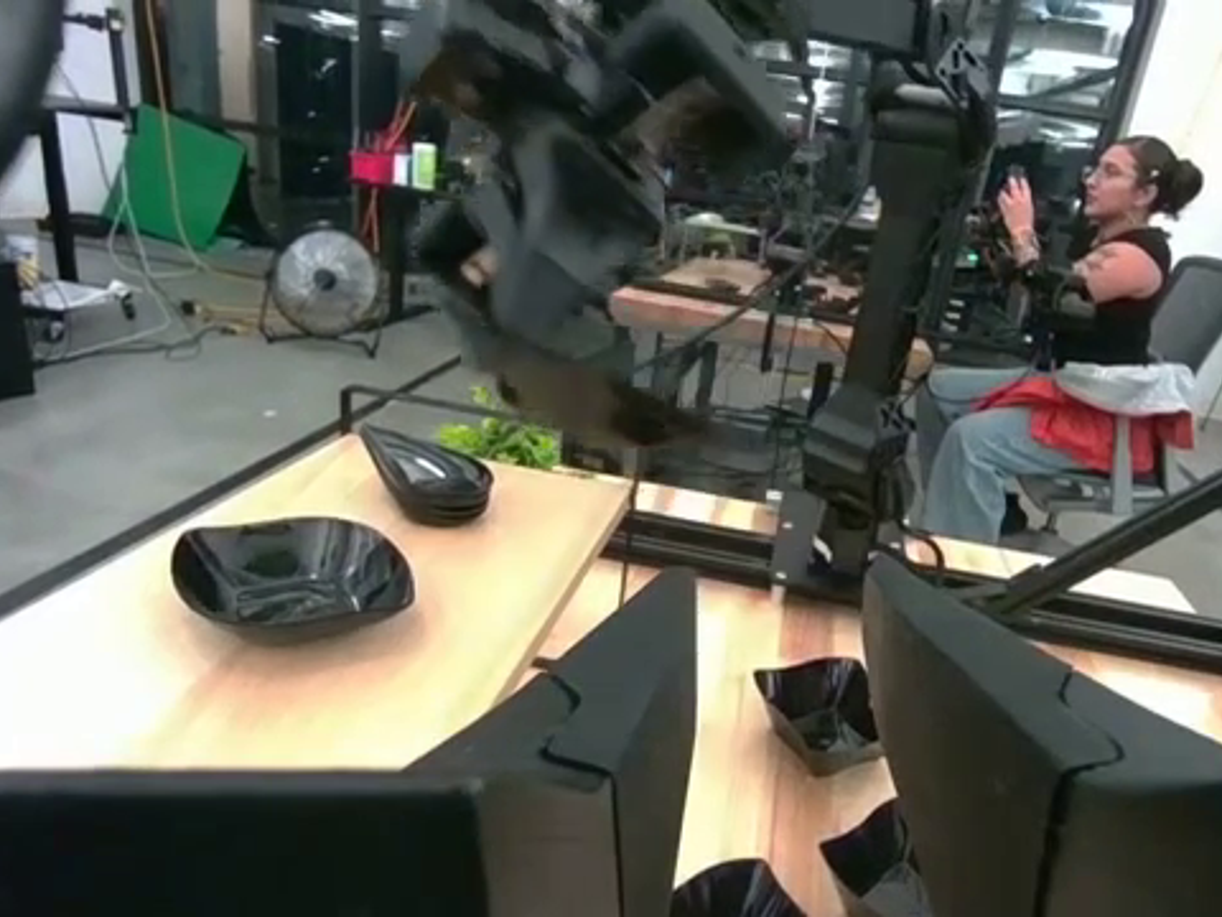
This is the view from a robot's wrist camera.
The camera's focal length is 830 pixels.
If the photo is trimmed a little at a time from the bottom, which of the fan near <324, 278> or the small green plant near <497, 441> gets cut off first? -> the small green plant
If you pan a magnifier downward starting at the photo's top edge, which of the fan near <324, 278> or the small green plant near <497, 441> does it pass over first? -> the fan
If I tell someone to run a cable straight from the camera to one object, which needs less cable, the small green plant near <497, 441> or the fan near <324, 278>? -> the small green plant
